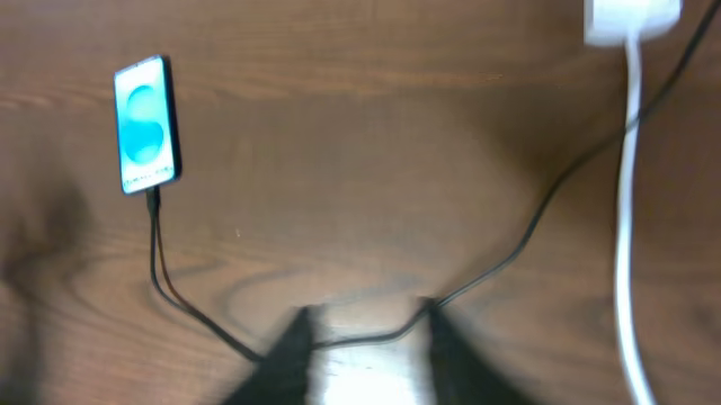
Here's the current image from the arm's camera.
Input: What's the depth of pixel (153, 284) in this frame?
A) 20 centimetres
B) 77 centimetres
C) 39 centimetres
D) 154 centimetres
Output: C)
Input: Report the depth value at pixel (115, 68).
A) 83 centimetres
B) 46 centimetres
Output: B)
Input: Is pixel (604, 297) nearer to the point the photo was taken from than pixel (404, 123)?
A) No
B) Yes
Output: B)
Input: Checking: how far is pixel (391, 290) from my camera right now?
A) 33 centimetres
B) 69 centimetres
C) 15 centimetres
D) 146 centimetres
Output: A)
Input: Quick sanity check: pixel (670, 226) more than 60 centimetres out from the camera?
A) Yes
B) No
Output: B)
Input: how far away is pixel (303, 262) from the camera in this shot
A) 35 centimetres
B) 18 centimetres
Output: A)
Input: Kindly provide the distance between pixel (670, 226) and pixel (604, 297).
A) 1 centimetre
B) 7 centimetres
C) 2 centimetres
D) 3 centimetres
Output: B)
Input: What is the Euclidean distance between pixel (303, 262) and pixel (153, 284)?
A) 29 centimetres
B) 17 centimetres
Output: B)
